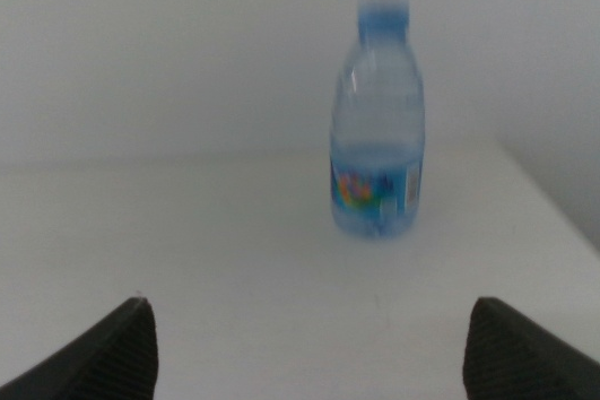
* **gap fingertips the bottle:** 236 mm.
